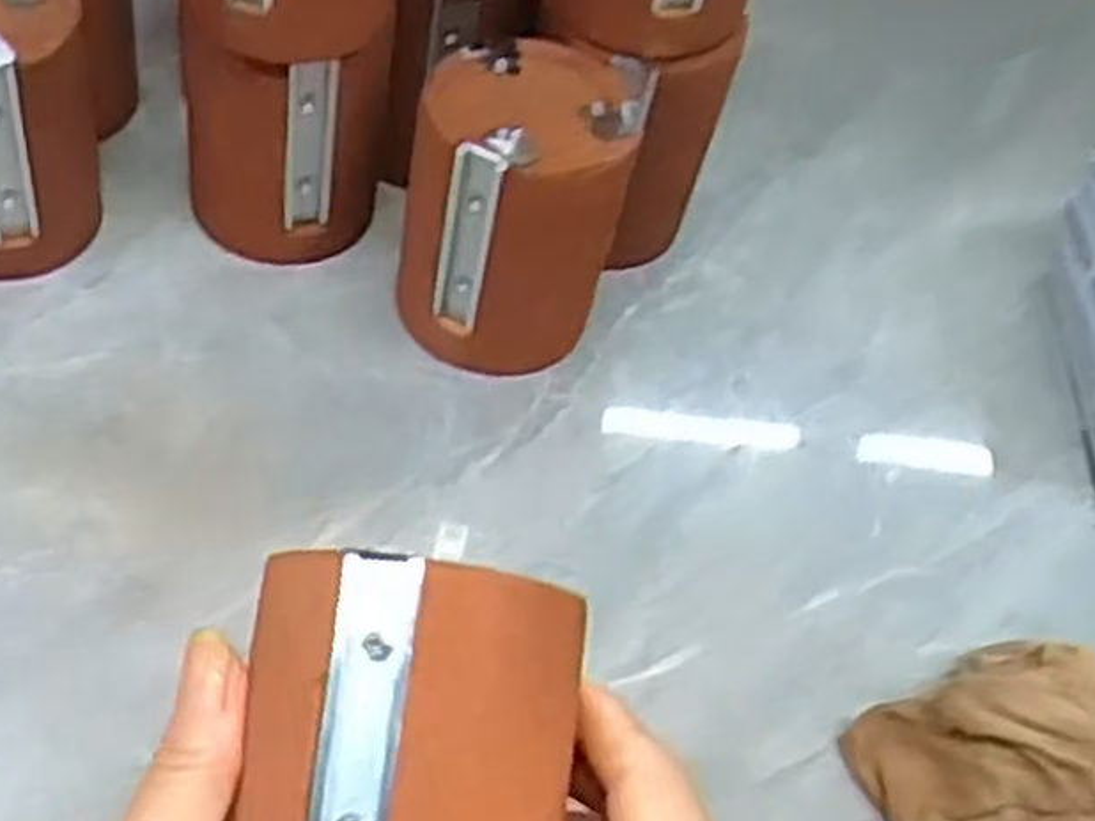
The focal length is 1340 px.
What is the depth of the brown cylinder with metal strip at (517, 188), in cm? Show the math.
Edge pixels: (549, 39), (482, 375)
Actual span ≈ 13.0 cm
Span in the image = sqrt((549 - 482)^2 + (375 - 39)^2) = 343 px
Depth = focal length * actual span / span in the image = 1340 * 13.0 / 343 = 50.8 cm
